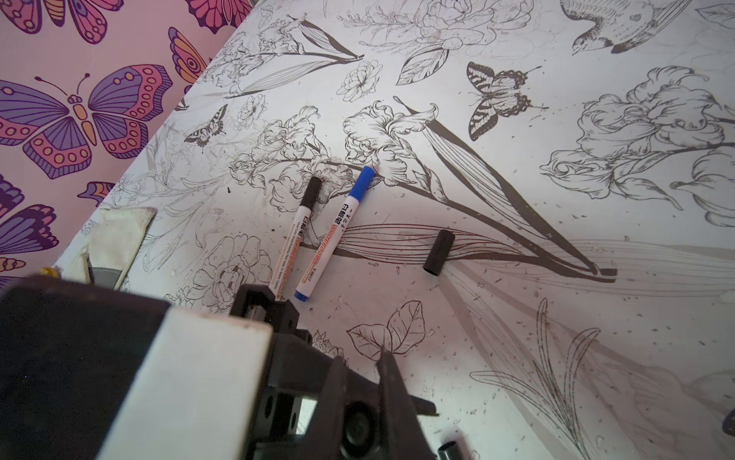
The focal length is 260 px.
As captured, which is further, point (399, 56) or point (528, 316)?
point (399, 56)

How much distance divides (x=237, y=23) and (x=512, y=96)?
2.023 ft

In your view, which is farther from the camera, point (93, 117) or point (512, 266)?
point (93, 117)

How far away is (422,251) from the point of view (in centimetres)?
22.2

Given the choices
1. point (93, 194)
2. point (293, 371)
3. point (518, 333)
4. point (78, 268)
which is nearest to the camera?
point (293, 371)

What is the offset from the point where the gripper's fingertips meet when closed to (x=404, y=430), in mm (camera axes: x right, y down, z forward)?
(12, -4, -32)

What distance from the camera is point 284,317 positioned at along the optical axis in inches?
5.67

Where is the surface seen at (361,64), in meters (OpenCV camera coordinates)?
(0.001, -0.197, 0.343)

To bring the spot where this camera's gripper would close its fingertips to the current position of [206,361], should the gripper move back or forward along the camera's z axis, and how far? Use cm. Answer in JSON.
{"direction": "back", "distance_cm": 4.6}

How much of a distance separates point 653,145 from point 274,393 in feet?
0.971

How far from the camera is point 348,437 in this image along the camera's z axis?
0.249ft

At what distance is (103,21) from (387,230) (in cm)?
58.2

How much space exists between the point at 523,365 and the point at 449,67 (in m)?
0.278

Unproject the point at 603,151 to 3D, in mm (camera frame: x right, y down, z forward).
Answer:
(190, -53, 203)

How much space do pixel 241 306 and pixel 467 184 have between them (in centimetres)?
19.9

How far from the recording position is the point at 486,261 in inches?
7.96

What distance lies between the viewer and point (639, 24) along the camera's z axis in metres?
0.232

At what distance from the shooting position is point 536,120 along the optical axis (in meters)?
0.231

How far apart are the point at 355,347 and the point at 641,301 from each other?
194 mm

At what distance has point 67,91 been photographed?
1.390 ft

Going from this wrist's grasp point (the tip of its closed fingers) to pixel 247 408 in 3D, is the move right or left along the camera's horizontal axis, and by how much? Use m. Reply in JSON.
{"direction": "left", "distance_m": 0.020}

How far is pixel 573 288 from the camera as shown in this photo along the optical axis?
177 millimetres

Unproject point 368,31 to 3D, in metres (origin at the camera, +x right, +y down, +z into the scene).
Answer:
(0.011, -0.254, 0.364)

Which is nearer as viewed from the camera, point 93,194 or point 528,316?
point 528,316

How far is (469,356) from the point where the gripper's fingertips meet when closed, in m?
0.124

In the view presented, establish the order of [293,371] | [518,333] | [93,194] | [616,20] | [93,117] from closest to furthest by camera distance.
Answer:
1. [293,371]
2. [518,333]
3. [616,20]
4. [93,117]
5. [93,194]

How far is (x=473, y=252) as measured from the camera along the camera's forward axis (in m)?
0.208
